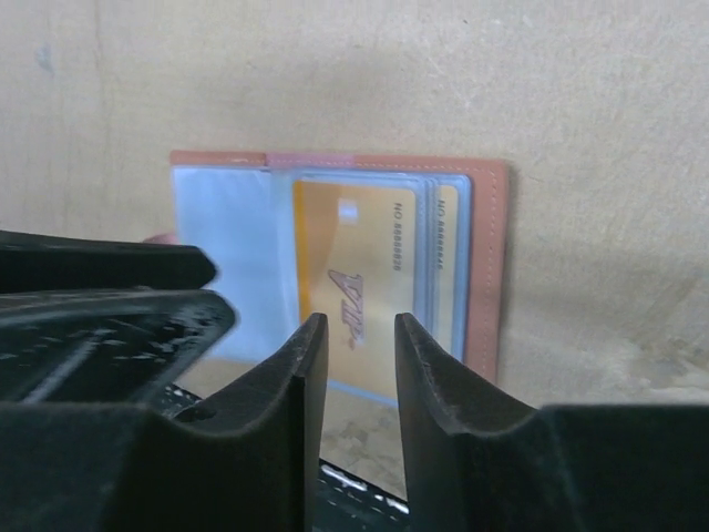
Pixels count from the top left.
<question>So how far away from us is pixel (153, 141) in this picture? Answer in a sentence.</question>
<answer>It's 0.241 m away.</answer>
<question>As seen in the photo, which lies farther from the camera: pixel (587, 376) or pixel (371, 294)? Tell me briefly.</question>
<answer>pixel (371, 294)</answer>
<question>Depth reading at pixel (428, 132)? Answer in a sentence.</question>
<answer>Its depth is about 0.168 m.</answer>
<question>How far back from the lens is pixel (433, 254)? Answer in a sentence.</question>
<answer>I'd estimate 0.176 m.</answer>
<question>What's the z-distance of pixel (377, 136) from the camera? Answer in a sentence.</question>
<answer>The camera is 0.178 m from pixel (377, 136).</answer>
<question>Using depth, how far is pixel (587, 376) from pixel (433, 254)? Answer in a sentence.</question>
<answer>I get 0.068 m.</answer>
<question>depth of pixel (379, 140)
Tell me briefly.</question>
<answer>Around 0.178 m.</answer>
